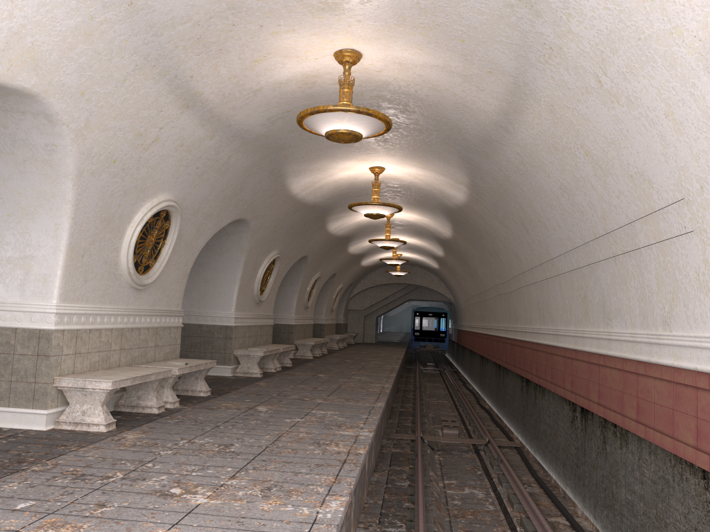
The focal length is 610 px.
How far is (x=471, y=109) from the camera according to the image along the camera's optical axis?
23.2ft

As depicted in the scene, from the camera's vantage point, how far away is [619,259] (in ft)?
19.5

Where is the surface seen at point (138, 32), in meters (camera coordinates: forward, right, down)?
(5.08, -1.79, -1.93)

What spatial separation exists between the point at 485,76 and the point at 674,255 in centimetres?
252

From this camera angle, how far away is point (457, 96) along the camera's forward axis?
6934 mm

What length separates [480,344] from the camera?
19537mm

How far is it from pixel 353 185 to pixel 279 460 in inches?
319

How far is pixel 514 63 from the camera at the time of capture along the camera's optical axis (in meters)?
5.45

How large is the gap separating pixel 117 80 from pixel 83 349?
2.91 meters

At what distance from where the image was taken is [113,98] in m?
5.58

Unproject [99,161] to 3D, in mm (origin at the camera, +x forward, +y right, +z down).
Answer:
(6040, -2510, -1025)

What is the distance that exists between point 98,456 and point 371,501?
12.2 feet

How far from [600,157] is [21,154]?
206 inches

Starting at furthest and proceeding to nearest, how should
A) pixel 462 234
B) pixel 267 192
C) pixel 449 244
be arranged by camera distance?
pixel 449 244 > pixel 462 234 > pixel 267 192

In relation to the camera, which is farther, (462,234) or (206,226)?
(462,234)

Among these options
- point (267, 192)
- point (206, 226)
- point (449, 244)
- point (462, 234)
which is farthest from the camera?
point (449, 244)

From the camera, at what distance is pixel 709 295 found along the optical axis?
4.25 m

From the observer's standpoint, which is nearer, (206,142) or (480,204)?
(206,142)

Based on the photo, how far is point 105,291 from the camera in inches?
276

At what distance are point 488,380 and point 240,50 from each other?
13.9 metres

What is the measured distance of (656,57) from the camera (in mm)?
3844

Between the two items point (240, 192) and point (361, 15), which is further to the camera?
point (240, 192)

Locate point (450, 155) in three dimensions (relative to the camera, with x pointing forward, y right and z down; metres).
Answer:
(9.30, 1.44, -1.67)
